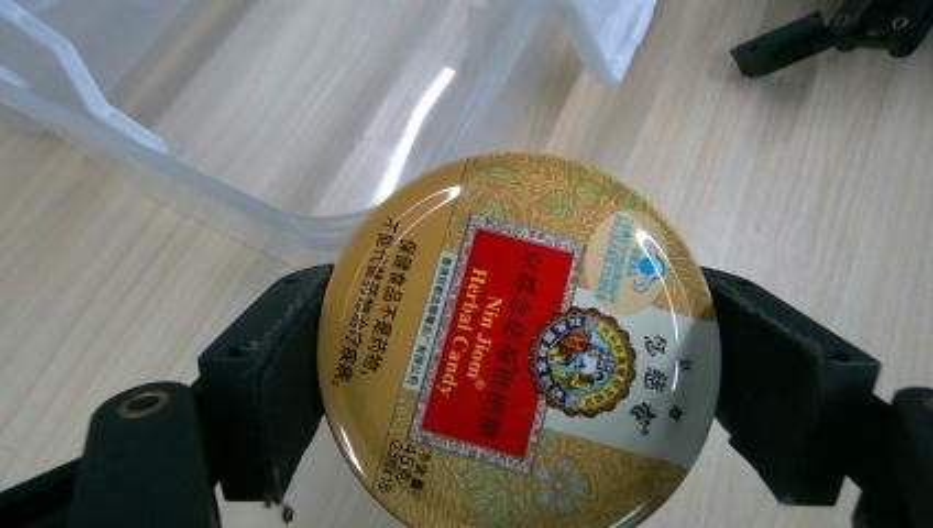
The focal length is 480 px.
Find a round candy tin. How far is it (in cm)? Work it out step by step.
Location: (520, 342)
Edge pixels: (320, 339), (716, 339)
Size in the image = 716 - 320 = 396 px
True size ~ 6.6 cm
Depth = focal length * true size / size in the image = 480 * 6.6 / 396 = 8.0 cm
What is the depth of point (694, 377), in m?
0.078
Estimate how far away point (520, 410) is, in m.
0.076
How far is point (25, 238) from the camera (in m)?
0.232
